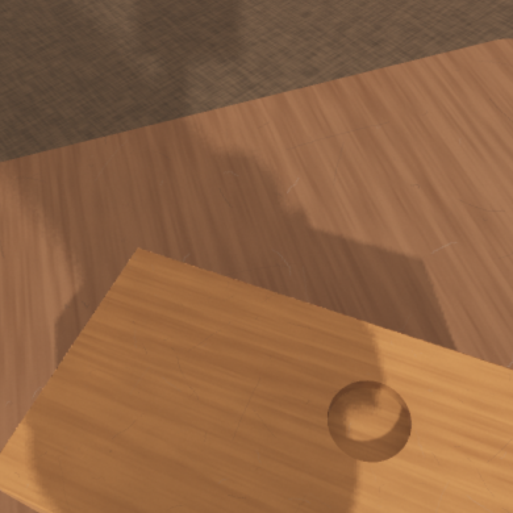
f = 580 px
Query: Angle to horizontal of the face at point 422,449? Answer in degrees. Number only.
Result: 0
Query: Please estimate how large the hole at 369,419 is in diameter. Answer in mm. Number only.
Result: 22
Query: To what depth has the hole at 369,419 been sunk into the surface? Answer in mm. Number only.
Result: 5
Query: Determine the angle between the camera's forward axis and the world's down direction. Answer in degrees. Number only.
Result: 36
